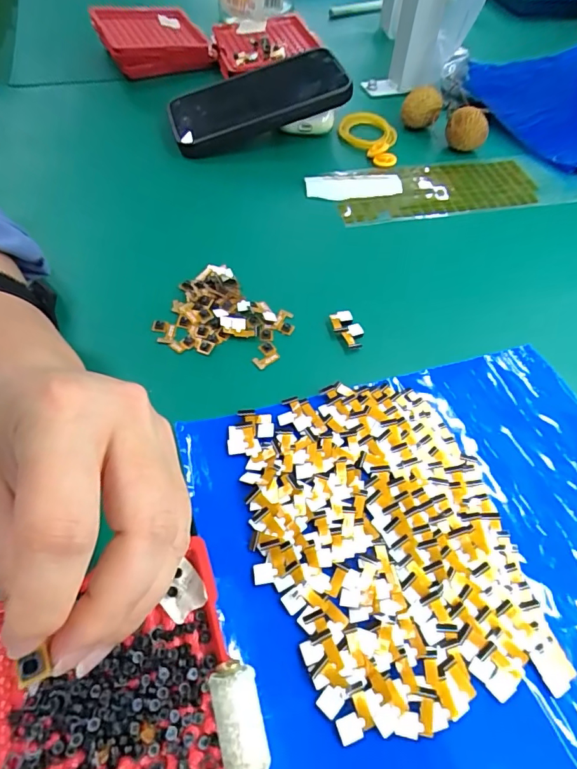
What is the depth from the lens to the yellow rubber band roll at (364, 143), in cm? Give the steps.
Edge pixels: (337, 131), (396, 132)
Physical span across the line of sight ≈ 5.6 cm
Span in the image = √((396 - 337)² + (132 - 131)²) = 59 px
Focal length ≈ 460 px
Depth = focal length · physical span / span in the image = 460 · 5.6 / 59 = 43.7 cm
